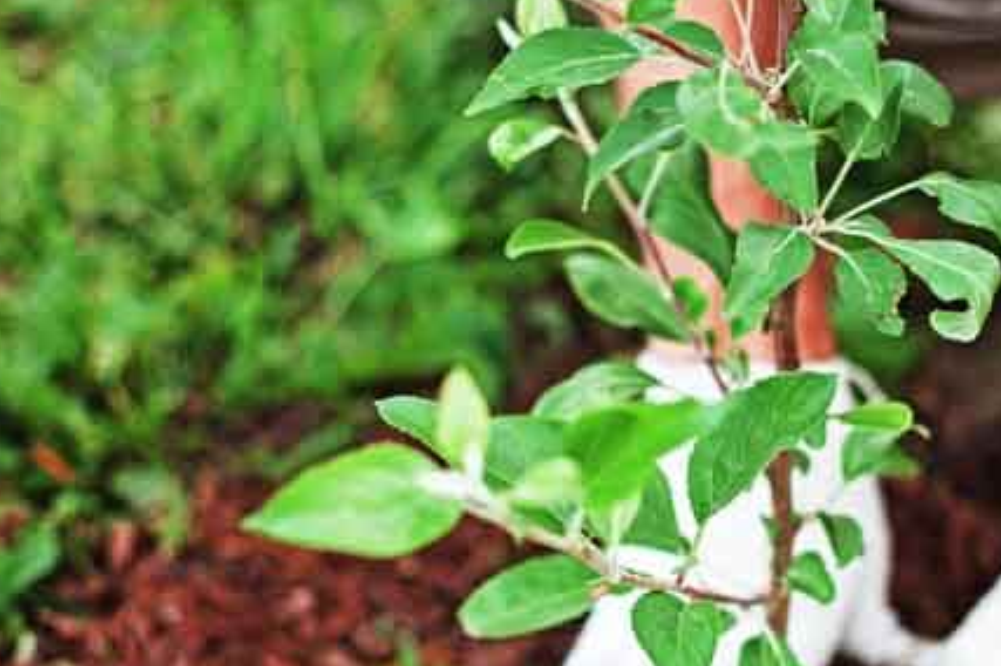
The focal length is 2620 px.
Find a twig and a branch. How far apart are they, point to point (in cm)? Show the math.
Twig: pixel (781, 322), depth ≈ 95.5 cm
Branch: pixel (601, 559), depth ≈ 87.6 cm
Gap across the image ≈ 10.6 cm
Depth gap = 95.5 - 87.6 = 7.9 cm
Straight-line distance = √(gap across the image² + depth gap²) = √(10.6² + 7.9²) = 13.2 cm
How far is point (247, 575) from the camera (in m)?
1.25
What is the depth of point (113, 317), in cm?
134.0
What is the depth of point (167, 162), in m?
1.47
